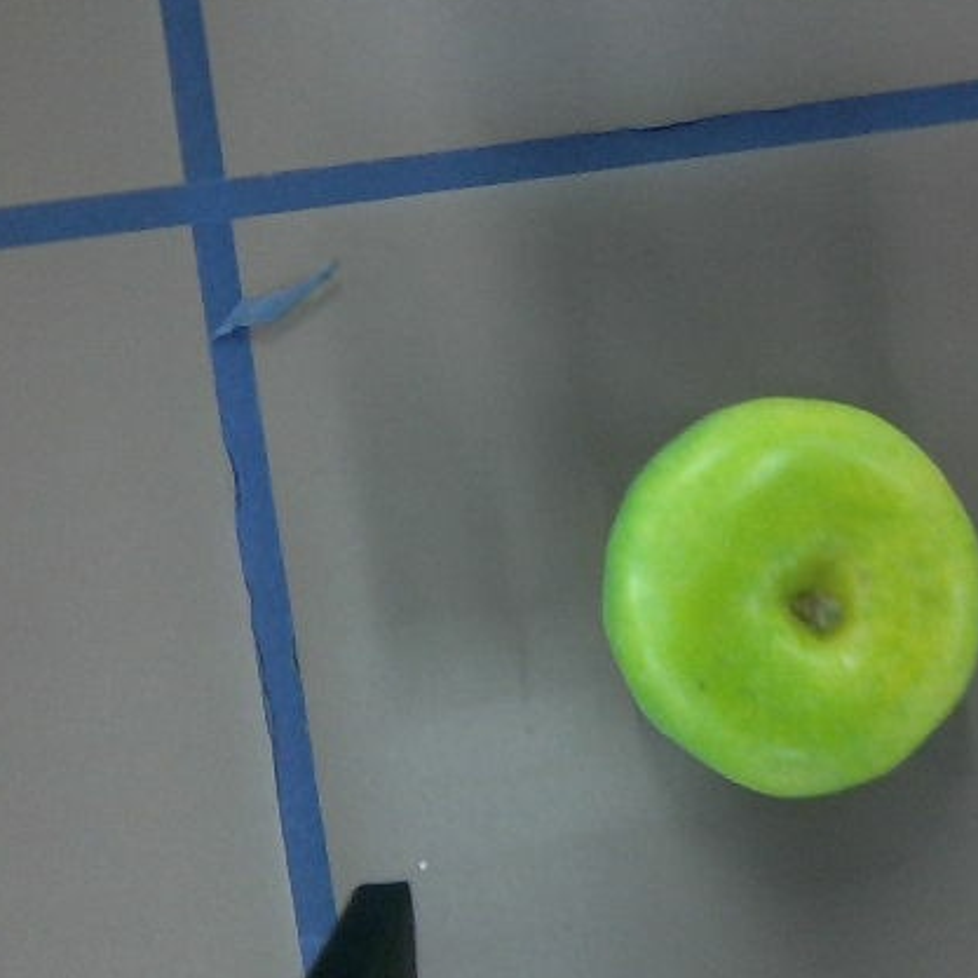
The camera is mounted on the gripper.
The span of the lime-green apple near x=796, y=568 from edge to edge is 7.9cm.
